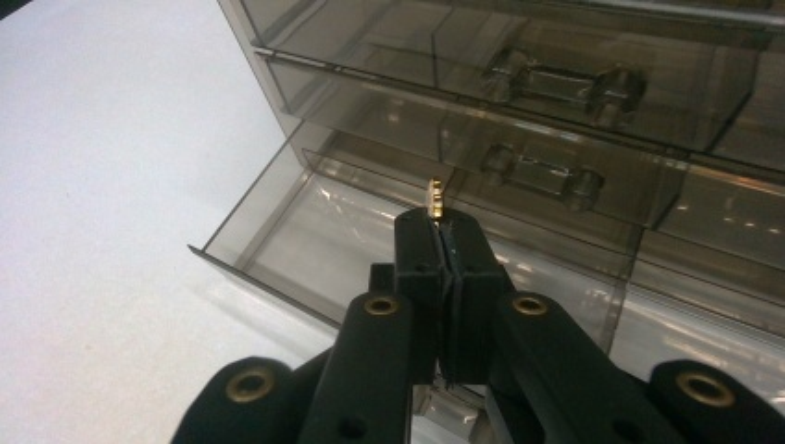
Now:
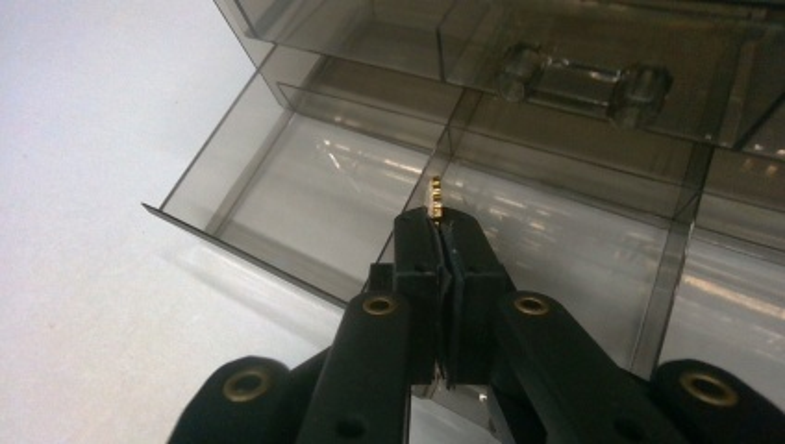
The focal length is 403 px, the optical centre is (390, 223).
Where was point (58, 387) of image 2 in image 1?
[93, 402]
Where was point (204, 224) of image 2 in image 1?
[233, 263]
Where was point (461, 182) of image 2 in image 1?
hidden
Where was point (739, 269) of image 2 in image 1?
[666, 319]
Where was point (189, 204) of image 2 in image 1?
[222, 245]
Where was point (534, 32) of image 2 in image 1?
[507, 140]
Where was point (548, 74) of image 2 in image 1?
[518, 169]
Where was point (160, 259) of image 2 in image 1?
[189, 293]
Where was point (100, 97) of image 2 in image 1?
[138, 146]
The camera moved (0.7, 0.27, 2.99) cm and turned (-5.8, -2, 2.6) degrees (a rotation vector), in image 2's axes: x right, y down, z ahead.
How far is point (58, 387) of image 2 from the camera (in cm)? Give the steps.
In image 1: (93, 402)
Lens distortion: small
Corrected for the turn = (93, 402) rotated by (5.8, 2, -2.6) degrees = (132, 364)
Disparity in x = 132 - 58 = 74 px
Pixels from centre = 132 - 390 = -258 px
Depth = (focal length * move right - pixels from centre * move ahead) / disparity = (403 * 0.7 - (-258) * 2.99) / 74 = (282.1 - (-771.42)) / 74 = 1053.52 / 74 = 14.2 cm
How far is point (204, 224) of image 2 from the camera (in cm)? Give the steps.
In image 1: (233, 263)
Lens distortion: small
Corrected for the turn = (233, 263) rotated by (5.8, 2, -2.6) degrees = (251, 228)
Disparity in x = 251 - 204 = 47 px
Pixels from centre = 251 - 390 = -139 px
Depth = (focal length * move right - pixels from centre * move ahead) / disparity = (403 * 0.7 - (-139) * 2.99) / 47 = (282.1 - (-415.61)) / 47 = 697.71 / 47 = 14.8 cm
